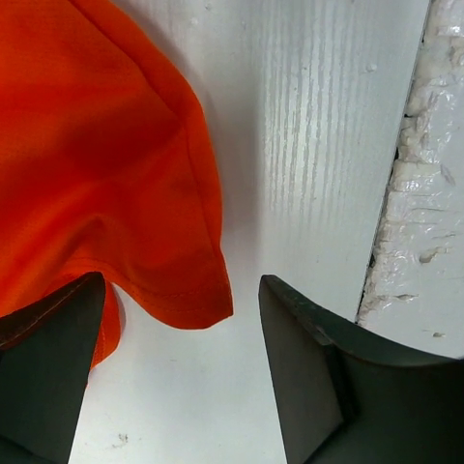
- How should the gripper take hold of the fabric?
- Pinch the corner between the fingers
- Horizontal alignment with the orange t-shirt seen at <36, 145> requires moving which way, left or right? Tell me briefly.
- Horizontally, the orange t-shirt seen at <36, 145> is offset from the gripper to the left.
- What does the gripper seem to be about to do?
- Pick up or fold the cloth
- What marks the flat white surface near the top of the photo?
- Fine parallel grain lines
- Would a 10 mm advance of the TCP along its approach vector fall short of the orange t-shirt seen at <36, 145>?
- Yes
